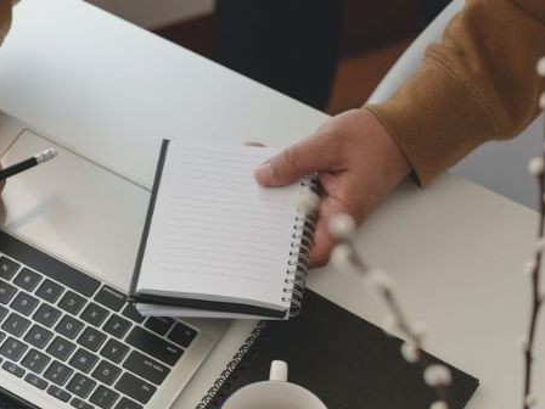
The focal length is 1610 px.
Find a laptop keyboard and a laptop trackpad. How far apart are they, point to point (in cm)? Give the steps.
Laptop keyboard: at (31, 321), depth ≈ 113.3 cm
Laptop trackpad: at (74, 209), depth ≈ 119.6 cm
Gap across the image ≈ 8.5 cm
Depth gap = 119.6 - 113.3 = 6.3 cm
Total distance = sqrt(gap across the image^2 + depth gap^2) = sqrt(8.5^2 + 6.3^2) = 10.6 cm
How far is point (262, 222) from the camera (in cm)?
115.2
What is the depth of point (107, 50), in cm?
130.2
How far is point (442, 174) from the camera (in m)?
1.218
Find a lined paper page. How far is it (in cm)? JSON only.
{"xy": [219, 228], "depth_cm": 114.7}
